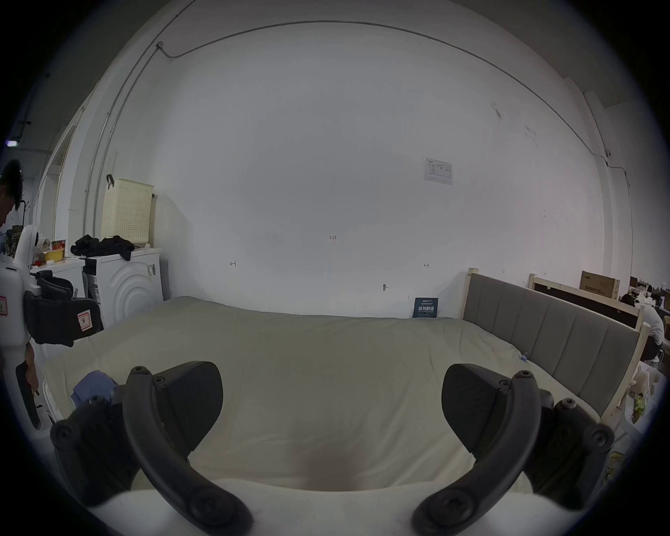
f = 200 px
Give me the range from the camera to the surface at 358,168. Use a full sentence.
In camera coordinates, the surface at 358,168 has a depth of 43 inches.
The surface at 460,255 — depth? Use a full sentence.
The camera sees the surface at 460,255 at a depth of 46 inches.
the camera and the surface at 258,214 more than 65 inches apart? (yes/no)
no
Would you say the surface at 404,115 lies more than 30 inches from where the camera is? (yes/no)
yes
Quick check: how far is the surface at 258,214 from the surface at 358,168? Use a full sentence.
The surface at 358,168 lies at a distance from the surface at 258,214 of about 27 inches.
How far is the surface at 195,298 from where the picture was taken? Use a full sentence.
Seen from the camera, the surface at 195,298 lies at a depth of 44 inches.
